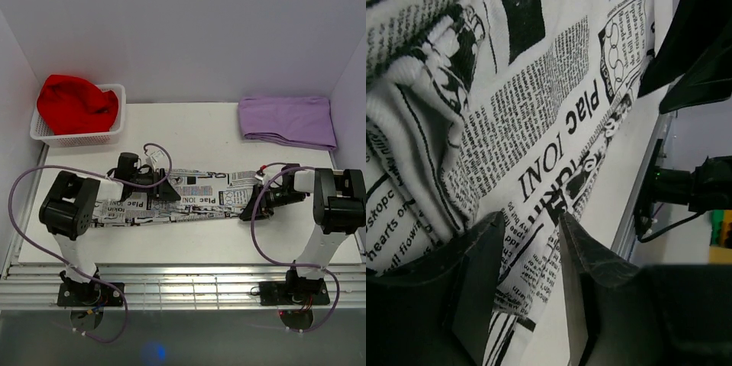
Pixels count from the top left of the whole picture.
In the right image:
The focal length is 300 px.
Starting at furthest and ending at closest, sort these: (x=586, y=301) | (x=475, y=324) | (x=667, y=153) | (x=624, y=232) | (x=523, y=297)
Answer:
(x=667, y=153) > (x=624, y=232) > (x=523, y=297) > (x=475, y=324) > (x=586, y=301)

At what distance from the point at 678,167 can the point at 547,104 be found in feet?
2.605

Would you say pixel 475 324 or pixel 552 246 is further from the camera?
pixel 552 246

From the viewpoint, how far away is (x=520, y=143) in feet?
0.484

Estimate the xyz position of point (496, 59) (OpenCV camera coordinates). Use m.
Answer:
(-0.021, -0.049, 0.118)

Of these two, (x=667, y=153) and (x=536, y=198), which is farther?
(x=667, y=153)

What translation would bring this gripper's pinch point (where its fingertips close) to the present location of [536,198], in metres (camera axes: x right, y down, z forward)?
(0.003, -0.009, 0.021)

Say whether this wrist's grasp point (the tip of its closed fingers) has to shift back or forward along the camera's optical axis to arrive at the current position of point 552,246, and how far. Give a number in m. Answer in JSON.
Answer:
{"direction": "forward", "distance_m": 0.047}

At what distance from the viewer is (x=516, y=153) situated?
0.478 ft

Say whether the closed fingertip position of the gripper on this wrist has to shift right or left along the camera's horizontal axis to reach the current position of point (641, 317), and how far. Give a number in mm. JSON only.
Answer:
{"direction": "right", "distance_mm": 23}

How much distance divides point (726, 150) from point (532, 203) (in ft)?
2.512

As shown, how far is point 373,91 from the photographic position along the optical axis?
7.6 cm

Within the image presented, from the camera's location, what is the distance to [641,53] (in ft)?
1.001

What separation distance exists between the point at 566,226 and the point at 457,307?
0.055 metres

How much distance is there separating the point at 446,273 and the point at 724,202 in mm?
508

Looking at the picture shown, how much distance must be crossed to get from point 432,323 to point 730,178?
0.508 metres

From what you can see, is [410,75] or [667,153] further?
[667,153]

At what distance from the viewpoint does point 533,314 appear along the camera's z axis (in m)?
0.185

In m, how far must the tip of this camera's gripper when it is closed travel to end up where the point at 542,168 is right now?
0.035

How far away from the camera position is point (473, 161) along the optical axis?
0.394ft

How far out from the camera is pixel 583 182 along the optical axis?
22.0 cm

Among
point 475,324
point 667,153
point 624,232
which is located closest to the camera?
point 475,324

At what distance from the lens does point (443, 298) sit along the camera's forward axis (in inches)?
2.64

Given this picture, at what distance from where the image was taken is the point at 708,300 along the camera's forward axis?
3.2 centimetres

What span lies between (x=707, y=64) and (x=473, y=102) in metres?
0.261

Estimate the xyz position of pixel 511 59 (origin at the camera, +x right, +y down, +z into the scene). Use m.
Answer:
(-0.016, -0.053, 0.128)

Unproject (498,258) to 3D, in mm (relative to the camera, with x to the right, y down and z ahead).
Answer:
(-25, 36, 144)
